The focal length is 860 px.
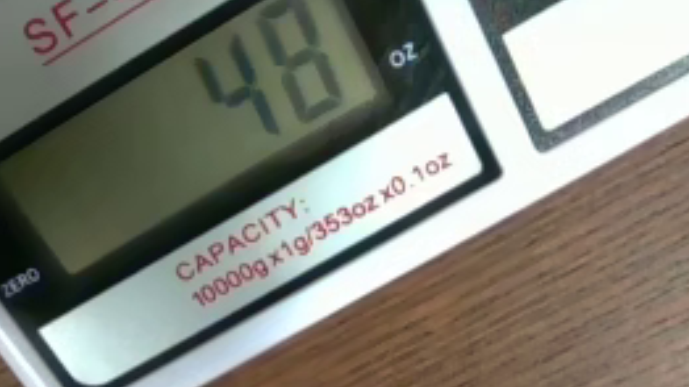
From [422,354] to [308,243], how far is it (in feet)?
0.11

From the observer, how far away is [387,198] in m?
0.12

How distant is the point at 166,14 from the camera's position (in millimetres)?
108

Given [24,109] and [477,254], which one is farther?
[477,254]

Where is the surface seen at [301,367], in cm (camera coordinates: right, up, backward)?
(-0.7, -2.8, -13.8)

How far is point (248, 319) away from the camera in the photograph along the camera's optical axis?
120mm

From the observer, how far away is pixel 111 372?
11.7cm

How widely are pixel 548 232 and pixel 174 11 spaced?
0.225 feet

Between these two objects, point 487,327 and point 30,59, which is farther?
point 487,327

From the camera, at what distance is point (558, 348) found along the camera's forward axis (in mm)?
144

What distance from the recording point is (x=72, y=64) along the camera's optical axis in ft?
0.35

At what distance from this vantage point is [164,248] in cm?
11.5

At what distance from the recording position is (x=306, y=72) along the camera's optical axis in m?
0.11

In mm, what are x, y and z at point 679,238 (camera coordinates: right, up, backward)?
(52, -8, -144)

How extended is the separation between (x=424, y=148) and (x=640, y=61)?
30 millimetres

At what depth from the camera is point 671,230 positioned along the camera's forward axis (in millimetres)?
144

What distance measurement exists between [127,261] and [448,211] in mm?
45

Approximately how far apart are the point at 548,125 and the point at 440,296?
0.03m

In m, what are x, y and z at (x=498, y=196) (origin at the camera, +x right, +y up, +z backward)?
(0.021, -0.001, -0.123)

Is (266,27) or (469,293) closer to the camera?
(266,27)
